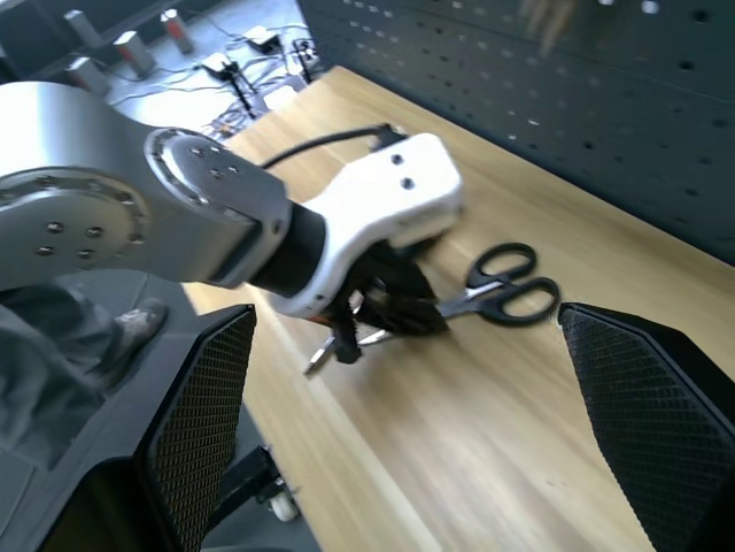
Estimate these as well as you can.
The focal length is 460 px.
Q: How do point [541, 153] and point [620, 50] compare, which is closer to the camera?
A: Point [620, 50].
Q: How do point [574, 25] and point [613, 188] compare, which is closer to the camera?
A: Point [574, 25].
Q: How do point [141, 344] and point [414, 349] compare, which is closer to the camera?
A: Point [414, 349].
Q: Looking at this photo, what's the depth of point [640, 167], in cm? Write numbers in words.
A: Twenty-eight centimetres.
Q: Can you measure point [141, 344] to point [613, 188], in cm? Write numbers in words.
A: One hundred thirty-one centimetres.
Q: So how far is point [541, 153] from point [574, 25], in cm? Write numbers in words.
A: Eleven centimetres.
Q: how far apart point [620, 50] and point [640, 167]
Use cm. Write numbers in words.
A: Eight centimetres.
